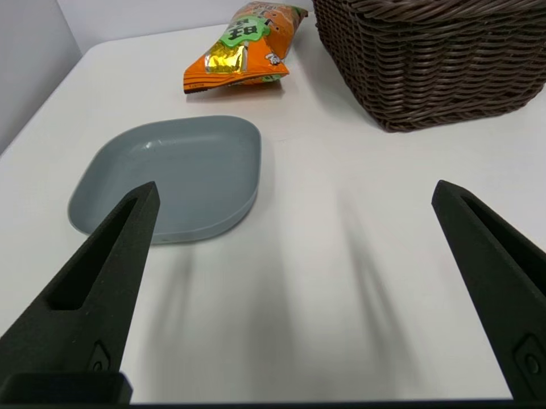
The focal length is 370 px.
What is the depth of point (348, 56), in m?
0.339
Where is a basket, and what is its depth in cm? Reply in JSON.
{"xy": [446, 61], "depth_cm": 26.8}
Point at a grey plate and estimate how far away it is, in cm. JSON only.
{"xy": [195, 154], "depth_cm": 32.0}
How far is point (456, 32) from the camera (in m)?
0.247
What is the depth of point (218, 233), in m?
0.250
